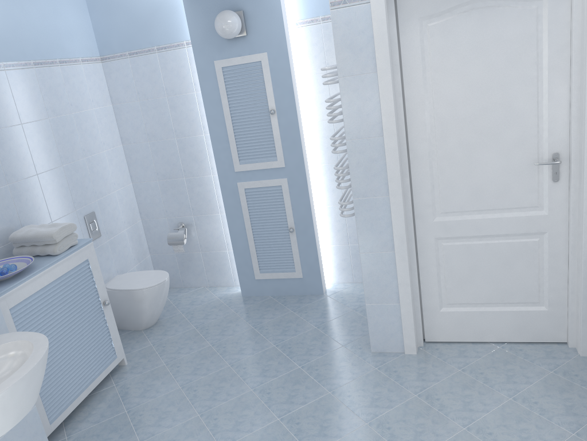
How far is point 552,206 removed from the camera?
8.94 feet

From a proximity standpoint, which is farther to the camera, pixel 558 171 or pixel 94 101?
pixel 94 101

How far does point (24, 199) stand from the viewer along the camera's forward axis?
128 inches

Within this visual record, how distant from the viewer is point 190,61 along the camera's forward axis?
12.8ft

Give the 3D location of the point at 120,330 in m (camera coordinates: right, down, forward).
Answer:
(-1.35, 0.86, 3.98)

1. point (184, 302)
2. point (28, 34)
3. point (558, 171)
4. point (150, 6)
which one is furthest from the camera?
point (184, 302)

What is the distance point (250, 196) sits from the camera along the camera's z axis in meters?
3.91

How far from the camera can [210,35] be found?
358 centimetres

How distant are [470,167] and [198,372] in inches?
81.5

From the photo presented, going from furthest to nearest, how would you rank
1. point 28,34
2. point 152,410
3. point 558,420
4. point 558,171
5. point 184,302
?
1. point 184,302
2. point 28,34
3. point 152,410
4. point 558,171
5. point 558,420

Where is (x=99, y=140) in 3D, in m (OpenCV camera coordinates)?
(-1.52, -0.63, 3.99)

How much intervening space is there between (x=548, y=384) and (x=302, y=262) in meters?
1.91

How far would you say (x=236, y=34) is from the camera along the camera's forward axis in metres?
3.40

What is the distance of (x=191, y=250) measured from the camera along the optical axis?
14.6ft

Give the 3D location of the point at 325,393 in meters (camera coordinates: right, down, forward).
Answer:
(0.18, 0.97, 2.86)

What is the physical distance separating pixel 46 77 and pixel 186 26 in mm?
1059

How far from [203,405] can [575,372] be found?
204cm

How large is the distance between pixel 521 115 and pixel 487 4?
22.6 inches

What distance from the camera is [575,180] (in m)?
2.62

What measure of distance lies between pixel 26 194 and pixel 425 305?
8.56ft

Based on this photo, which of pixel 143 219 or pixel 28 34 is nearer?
pixel 28 34

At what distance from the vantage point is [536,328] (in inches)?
117
